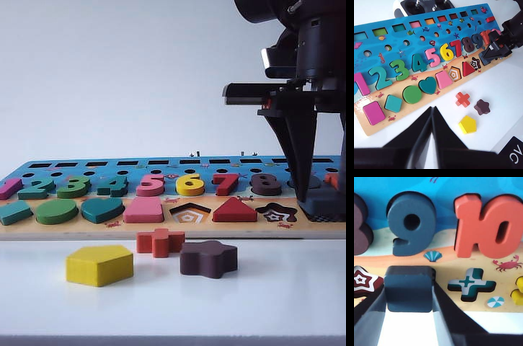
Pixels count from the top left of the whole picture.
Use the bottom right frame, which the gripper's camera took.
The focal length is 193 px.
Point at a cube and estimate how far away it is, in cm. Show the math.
Position in the image: (409, 288)
Edges: (409, 266), (409, 312)
Span in the image = 312 - 266 = 46 px
Actual span ≈ 3.2 cm
Distance = focal length × actual span / span in the image = 193 × 3.2 / 46 = 13.4 cm
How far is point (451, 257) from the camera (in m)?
0.13
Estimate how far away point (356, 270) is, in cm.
14.4
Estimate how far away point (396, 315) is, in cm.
17.0
